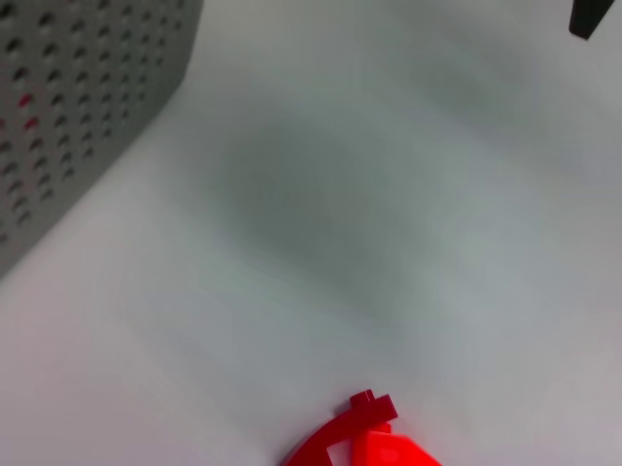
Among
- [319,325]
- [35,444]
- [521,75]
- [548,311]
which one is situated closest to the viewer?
[35,444]

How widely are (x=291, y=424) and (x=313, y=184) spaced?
0.105 m

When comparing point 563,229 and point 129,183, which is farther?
point 563,229

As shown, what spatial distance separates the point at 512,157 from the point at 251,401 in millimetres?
187

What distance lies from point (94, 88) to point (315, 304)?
0.118m

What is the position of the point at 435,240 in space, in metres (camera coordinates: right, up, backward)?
(0.061, -0.002, -0.275)

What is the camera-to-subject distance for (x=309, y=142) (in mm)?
278

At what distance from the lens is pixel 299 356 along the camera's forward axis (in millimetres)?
233

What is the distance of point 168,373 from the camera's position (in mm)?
216

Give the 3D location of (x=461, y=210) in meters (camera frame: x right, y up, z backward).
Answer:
(0.076, 0.013, -0.287)

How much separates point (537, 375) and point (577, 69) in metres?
0.195

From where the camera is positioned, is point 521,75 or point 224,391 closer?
point 224,391

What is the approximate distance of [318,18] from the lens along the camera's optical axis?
12.24 inches

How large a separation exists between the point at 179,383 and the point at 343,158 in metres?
0.128

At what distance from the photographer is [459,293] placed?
0.266 meters

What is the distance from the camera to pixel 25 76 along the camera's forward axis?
0.461ft

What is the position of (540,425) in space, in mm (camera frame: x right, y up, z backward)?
(99, -80, -251)

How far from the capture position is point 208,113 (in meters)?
0.268

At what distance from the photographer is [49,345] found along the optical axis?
20.8 cm

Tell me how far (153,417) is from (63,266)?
6.5cm

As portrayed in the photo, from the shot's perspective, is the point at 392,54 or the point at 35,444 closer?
the point at 35,444

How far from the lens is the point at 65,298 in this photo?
0.216 meters

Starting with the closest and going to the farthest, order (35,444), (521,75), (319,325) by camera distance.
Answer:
1. (35,444)
2. (319,325)
3. (521,75)
